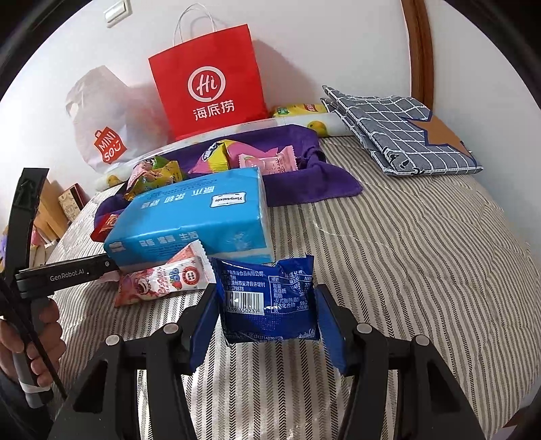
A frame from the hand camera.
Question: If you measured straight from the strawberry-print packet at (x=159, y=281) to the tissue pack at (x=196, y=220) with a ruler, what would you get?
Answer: ~0.062 meters

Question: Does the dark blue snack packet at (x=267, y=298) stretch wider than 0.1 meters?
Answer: no

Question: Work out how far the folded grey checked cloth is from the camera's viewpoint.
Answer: ~0.292 meters

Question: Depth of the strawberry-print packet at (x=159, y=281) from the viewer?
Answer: ~0.153 meters

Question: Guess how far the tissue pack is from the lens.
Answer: ~0.147 meters

